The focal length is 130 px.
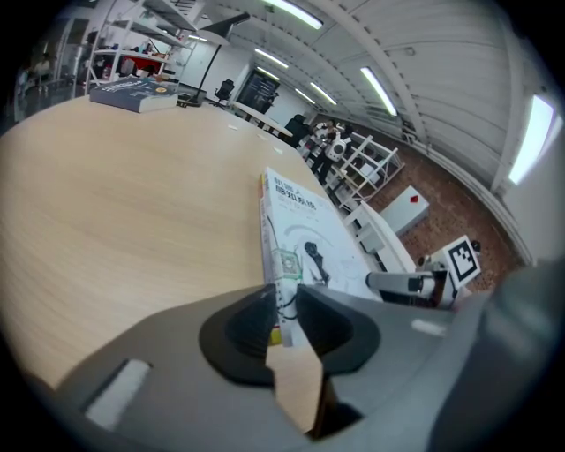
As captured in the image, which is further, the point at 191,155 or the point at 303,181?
the point at 303,181

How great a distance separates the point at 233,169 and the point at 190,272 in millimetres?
197

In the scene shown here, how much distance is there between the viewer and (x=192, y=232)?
11.4 cm

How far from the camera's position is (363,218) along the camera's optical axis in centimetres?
301.8

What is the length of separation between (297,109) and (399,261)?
6.79 meters

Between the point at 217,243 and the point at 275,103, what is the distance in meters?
7.10

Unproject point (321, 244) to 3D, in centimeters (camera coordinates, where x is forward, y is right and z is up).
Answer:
(18.1, 5.4, -3.5)

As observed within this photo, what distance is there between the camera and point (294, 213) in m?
0.20

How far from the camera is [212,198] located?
0.16m

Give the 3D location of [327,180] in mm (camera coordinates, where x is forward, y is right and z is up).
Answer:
(3917, 1355, 1227)

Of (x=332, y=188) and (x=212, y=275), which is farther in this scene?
(x=332, y=188)

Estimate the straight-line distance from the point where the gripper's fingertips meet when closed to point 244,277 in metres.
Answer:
0.04

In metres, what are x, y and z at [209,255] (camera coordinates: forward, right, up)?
(0.111, -0.067, -0.033)

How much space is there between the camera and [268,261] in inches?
5.17

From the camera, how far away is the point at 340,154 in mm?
2267

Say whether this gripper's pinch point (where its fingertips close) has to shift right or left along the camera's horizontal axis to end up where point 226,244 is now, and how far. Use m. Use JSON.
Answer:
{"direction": "left", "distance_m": 0.066}

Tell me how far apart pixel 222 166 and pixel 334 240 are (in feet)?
0.76

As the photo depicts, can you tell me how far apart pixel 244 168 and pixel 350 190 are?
154.56 inches

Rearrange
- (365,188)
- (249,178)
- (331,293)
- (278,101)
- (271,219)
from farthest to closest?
1. (278,101)
2. (365,188)
3. (249,178)
4. (271,219)
5. (331,293)

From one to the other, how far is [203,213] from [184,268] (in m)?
0.07

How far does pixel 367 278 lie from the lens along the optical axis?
0.18m

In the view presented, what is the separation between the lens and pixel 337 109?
4572 mm

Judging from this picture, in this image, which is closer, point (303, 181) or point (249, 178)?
point (249, 178)

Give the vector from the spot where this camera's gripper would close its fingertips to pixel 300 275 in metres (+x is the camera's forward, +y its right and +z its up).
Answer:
(0.016, 0.009, -0.002)

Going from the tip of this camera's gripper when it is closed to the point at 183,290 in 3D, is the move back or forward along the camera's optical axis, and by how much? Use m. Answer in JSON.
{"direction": "back", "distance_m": 0.030}

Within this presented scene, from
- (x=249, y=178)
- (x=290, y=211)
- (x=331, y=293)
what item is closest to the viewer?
(x=331, y=293)

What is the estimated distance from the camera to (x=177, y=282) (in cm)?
8.1
